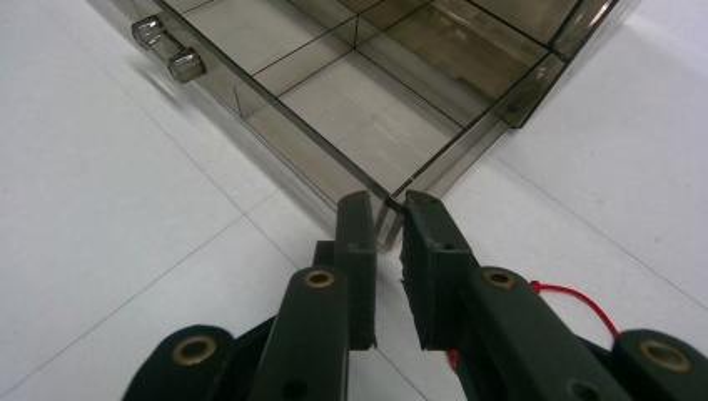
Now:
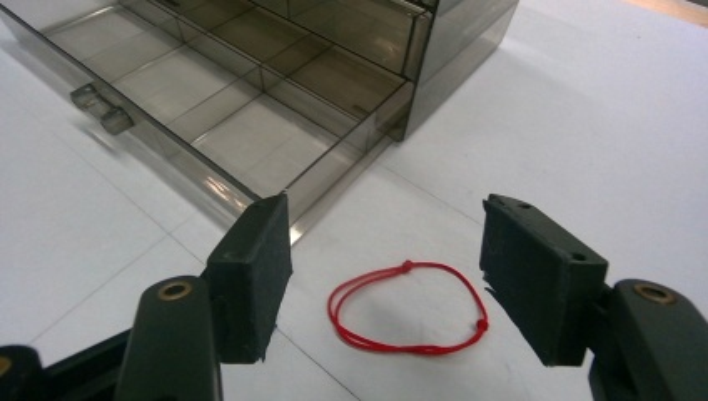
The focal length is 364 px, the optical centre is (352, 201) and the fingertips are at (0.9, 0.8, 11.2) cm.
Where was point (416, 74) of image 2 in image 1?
[575, 46]
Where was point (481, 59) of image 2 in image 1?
[608, 36]
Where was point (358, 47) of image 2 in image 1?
[492, 4]
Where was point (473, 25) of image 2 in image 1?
out of view
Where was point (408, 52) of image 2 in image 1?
[570, 17]
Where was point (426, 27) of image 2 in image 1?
out of view
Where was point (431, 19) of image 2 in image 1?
out of view
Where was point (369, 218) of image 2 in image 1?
[484, 221]
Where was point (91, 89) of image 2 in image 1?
[156, 22]
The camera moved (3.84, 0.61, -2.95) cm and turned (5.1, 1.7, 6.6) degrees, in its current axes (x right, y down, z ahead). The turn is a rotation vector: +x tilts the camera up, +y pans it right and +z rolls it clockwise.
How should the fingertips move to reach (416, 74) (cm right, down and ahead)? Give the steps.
Match in image 1: (575, 46)
Lens distortion: small
Corrected for the turn = (575, 46) rotated by (-5.1, -1.7, -6.6) degrees = (537, 63)
Disparity in x = 537 − 416 = 121 px
Pixels from centre = 537 − 352 = 185 px
Depth = (focal length × move right − pixels from centre × move ahead) / disparity = (364 × 3.84 − 185 × (-2.95)) / 121 = (1397.76 − (-545.75)) / 121 = 1943.51 / 121 = 16.1 cm
Right of the camera = (x − centre x) × depth / focal length = (416 − 352) × 16.1 / 364 = 2.8 cm
Down from the camera = (y − centre y) × depth / focal length = (74 − 201) × 16.1 / 364 = -5.6 cm
From the fingertips = (right, down, depth) − fingertips = (2.8, -5.6, 16.1) − (0.9, 0.8, 11.2) = (1.9, -6.4, 4.9) cm
Would the fingertips close on that exact spot? no
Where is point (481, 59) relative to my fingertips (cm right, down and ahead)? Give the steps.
Match in image 1: (608, 36)
Lens distortion: small
Corrected for the turn = (608, 36) rotated by (-5.1, -1.7, -6.6) degrees = (565, 51)
Disparity in x = 565 − 481 = 84 px
Pixels from centre = 565 − 352 = 213 px
Depth = (focal length × move right − pixels from centre × move ahead) / disparity = (364 × 3.84 − 213 × (-2.95)) / 84 = (1397.76 − (-628.35)) / 84 = 2026.11 / 84 = 24.1 cm
Right of the camera = (x − centre x) × depth / focal length = (481 − 352) × 24.1 / 364 = 8.5 cm
Down from the camera = (y − centre y) × depth / focal length = (59 − 201) × 24.1 / 364 = -9.4 cm
From the fingertips = (right, down, depth) − fingertips = (8.5, -9.4, 24.1) − (0.9, 0.8, 11.2) = (7.6, -10.2, 12.9) cm
Would the fingertips close on that exact spot? no
